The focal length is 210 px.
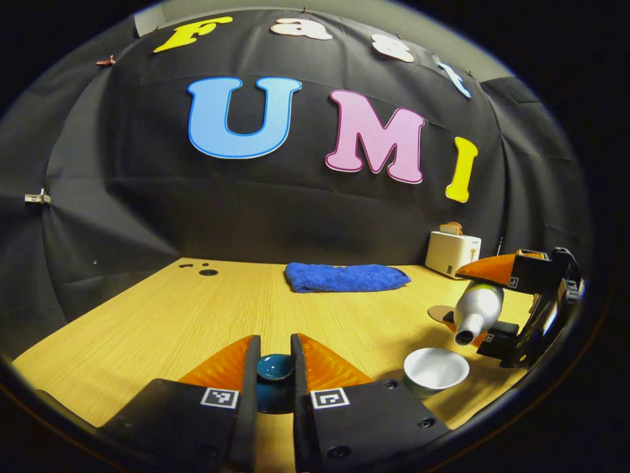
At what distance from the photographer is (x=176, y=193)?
509 millimetres

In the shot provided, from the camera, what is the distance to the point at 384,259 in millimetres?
758

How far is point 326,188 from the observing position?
62.1 cm

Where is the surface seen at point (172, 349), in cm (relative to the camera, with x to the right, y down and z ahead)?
(-17.8, 17.1, 18.6)

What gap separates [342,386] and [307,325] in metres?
0.276

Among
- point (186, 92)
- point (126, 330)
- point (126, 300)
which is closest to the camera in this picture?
point (126, 330)

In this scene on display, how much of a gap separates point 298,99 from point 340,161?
26.2cm

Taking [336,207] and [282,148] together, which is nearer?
[282,148]

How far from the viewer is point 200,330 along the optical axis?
25.0 cm

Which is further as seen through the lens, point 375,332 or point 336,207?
point 336,207

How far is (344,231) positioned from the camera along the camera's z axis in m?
0.680

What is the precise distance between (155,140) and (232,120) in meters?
0.251

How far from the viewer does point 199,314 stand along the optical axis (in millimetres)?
299

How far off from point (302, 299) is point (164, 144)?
62.2 centimetres

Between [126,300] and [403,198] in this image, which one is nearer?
[126,300]

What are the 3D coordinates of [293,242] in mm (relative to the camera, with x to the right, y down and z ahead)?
(-67, 20, 656)

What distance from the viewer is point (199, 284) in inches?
17.07

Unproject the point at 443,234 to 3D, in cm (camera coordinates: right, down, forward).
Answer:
(51.5, -1.2, 71.0)

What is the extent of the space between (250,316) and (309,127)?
0.585 m

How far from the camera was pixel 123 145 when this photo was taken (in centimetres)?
38.2

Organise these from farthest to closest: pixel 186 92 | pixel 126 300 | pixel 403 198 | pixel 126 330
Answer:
pixel 403 198 → pixel 186 92 → pixel 126 300 → pixel 126 330

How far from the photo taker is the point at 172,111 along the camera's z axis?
0.407m

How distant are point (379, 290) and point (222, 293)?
0.400 metres
